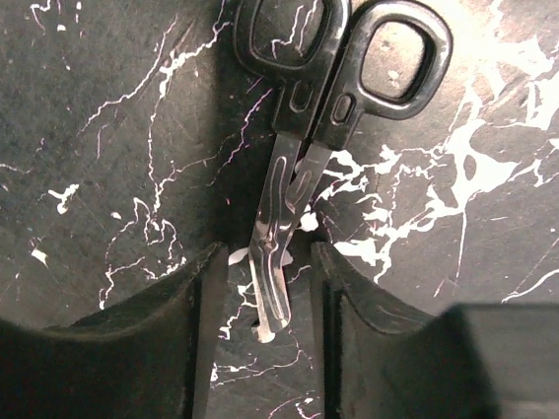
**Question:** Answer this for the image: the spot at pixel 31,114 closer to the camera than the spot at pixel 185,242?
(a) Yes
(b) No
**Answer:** a

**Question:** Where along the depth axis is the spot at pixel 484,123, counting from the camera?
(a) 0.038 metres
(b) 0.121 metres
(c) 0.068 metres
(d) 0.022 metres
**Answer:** b

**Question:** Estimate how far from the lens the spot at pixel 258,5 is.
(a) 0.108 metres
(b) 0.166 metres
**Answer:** a

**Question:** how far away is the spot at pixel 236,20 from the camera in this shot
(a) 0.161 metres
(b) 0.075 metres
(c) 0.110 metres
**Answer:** c

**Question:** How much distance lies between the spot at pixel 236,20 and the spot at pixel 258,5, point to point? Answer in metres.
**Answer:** 0.008 metres

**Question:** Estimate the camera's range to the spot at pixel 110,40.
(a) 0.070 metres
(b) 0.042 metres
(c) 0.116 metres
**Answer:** c

